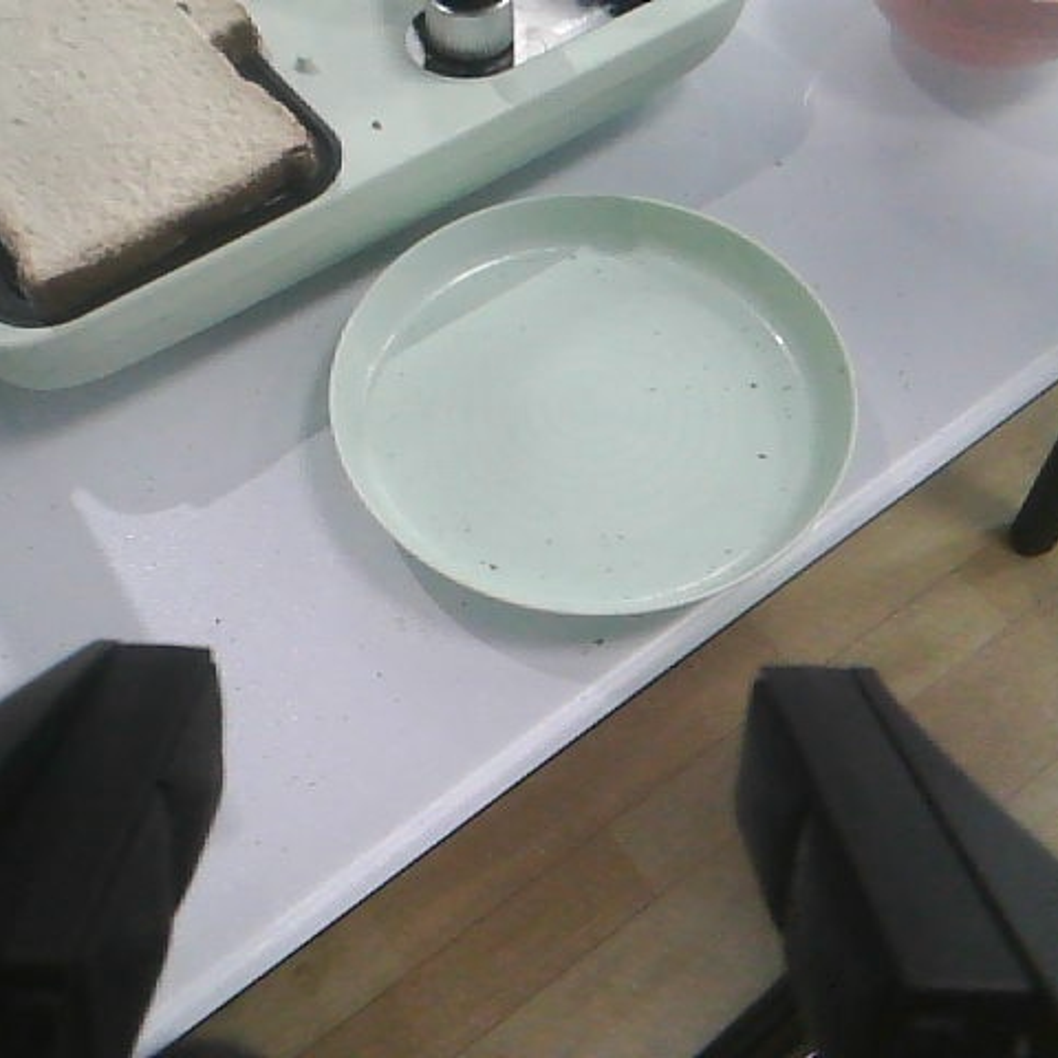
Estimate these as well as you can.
teleop here, will the plate fit between the pads at 40 centimeters open? Answer yes or no.
Answer: Yes
What's the distance to the plate from the camera position?
Answer: 39.9 centimeters
How far is the pink bowl at [1023, 34] to the plate at [591, 395]?
Answer: 24.1 centimeters
What's the camera's distance to the pink bowl?
Answer: 44.7 centimeters
